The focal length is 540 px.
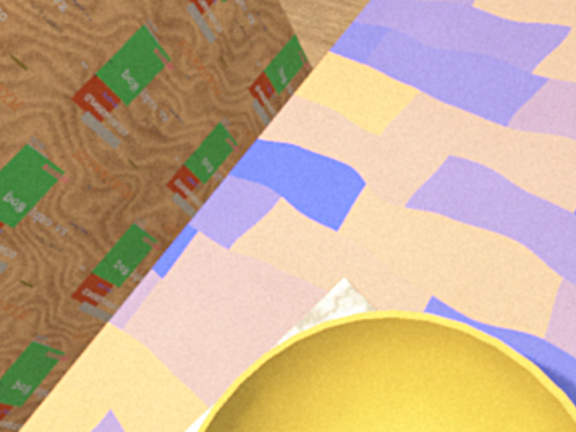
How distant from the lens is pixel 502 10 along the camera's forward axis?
13.84 inches

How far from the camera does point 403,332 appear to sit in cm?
23.0

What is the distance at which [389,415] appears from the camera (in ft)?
0.82

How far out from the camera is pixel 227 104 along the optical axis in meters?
0.76

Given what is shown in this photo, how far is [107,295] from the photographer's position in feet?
2.45

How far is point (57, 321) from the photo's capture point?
0.71m

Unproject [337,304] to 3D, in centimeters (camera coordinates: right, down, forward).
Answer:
(2.8, 4.8, 29.5)

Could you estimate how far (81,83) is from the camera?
1.971 ft

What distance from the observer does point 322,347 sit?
24.1 cm

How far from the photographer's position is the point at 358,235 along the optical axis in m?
0.31
